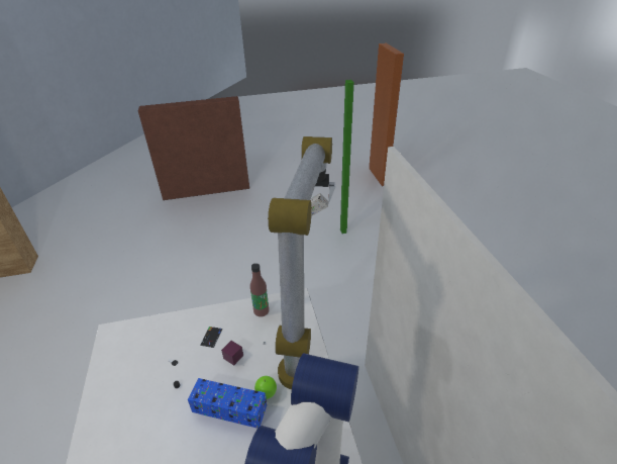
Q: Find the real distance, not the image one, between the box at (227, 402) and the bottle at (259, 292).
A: 0.39 m
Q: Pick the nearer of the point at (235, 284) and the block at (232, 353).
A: the block at (232, 353)
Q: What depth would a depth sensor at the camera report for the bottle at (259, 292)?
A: 1.45 m
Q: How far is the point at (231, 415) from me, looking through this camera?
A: 1.19 m
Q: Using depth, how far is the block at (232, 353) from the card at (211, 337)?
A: 0.15 m
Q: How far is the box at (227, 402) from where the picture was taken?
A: 1.18 m
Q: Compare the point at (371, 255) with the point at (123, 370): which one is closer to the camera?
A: the point at (123, 370)
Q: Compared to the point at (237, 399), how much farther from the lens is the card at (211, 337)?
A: 0.27 m
